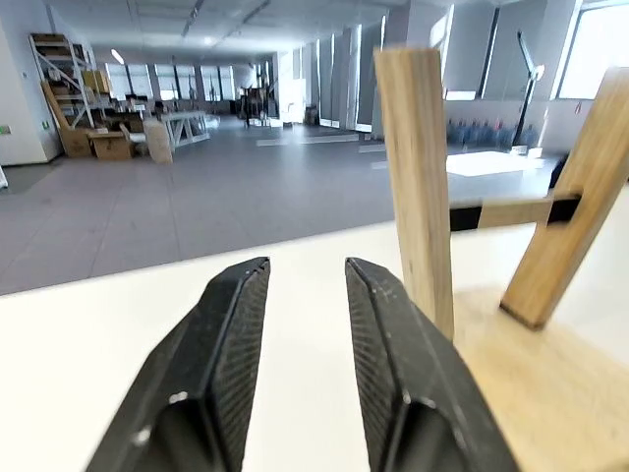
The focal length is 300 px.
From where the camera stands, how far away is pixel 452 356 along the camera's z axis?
0.06 meters

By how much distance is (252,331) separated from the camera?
0.07 metres

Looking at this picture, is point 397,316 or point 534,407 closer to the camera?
point 397,316

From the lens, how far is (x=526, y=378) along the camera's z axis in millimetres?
217

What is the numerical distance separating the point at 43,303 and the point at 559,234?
511 millimetres

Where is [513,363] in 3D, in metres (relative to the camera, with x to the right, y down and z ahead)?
(0.155, 0.087, 0.232)

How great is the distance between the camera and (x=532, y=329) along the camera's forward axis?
0.876 feet

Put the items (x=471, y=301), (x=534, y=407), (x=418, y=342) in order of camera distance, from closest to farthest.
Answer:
(x=418, y=342), (x=534, y=407), (x=471, y=301)

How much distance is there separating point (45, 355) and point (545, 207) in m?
0.43

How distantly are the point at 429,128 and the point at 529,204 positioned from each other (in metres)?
0.12

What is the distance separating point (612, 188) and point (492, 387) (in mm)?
162

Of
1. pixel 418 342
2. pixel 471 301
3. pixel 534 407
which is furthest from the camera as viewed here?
pixel 471 301

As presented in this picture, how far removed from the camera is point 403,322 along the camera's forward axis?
0.204 feet

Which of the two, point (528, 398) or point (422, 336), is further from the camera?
point (528, 398)

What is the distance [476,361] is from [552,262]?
0.10 meters

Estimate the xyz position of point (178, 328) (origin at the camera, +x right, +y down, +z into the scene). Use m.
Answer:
(-0.028, 0.016, 0.062)

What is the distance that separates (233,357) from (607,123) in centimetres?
27.4

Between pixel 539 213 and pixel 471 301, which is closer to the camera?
pixel 539 213

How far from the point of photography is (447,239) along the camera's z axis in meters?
0.18

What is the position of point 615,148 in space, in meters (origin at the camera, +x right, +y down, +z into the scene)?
(0.200, -0.068, 0.195)

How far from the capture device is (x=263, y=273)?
0.290ft

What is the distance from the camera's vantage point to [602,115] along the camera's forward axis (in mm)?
198

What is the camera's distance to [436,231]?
0.17m
